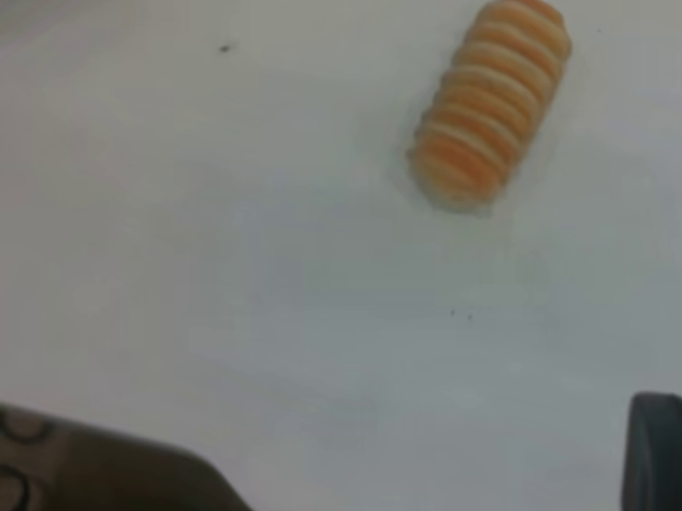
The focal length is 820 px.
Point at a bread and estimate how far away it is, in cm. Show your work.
Location: (491, 99)
Edge pixels: (442, 76), (538, 126)
Apparent size = √((538 − 442)² + (126 − 76)²) = 108 px
True size ≈ 6.3 cm
Depth = focal length × true size / apparent size = 820 × 6.3 / 108 = 47.8 cm
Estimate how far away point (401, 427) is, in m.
0.422
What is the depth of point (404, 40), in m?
0.527
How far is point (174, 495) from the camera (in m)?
0.405
